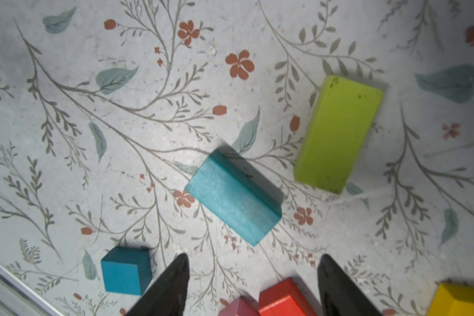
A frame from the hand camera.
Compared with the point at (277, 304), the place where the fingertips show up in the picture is higher.
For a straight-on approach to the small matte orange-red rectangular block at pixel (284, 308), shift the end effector 21 mm to the right and 73 mm down.
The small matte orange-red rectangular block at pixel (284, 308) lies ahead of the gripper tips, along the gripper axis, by 21 mm.
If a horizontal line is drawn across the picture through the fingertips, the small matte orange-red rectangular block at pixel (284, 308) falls below it.
